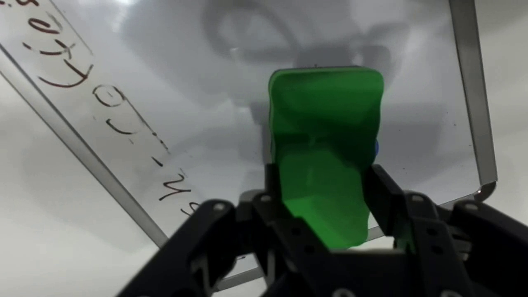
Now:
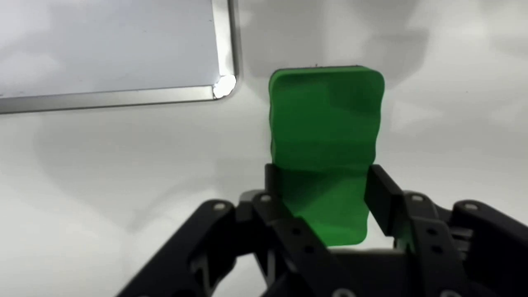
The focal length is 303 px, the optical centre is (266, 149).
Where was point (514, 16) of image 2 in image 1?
out of view
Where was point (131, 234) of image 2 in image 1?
out of view
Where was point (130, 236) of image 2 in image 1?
out of view
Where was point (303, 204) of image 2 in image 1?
moved
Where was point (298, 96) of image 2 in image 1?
moved
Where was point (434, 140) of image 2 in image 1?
out of view
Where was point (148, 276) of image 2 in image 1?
on the gripper
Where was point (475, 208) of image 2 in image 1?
on the gripper
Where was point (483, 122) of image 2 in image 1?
out of view
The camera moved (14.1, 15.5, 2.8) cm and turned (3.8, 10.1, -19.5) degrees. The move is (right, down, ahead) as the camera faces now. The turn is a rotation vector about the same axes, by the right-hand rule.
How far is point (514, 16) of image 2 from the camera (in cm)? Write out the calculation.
In image 1: out of view, so can't triangulate
Depth ≈ 22.6 cm
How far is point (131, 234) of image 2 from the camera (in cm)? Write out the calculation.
In image 1: out of view, so can't triangulate
Depth ≈ 30.6 cm
